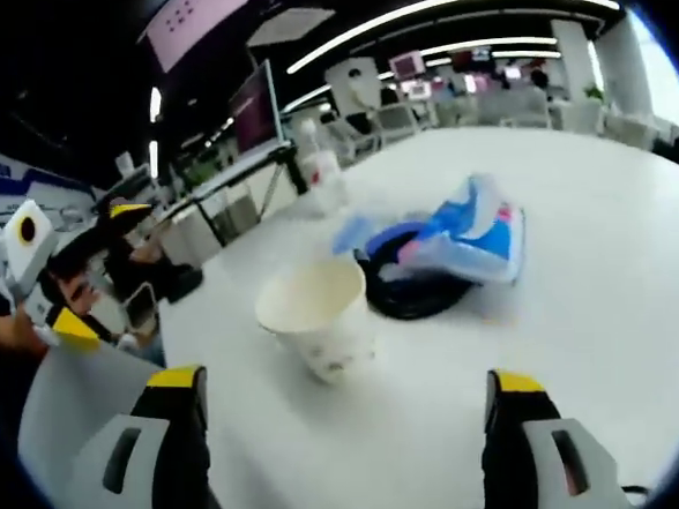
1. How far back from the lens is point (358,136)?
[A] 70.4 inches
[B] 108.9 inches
B
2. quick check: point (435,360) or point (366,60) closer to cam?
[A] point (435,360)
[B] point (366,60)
A
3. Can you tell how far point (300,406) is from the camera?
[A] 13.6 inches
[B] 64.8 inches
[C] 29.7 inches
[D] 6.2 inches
D
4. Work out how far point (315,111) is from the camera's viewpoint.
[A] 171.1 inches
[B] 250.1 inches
A
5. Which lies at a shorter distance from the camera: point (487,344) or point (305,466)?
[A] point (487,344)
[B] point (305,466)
B
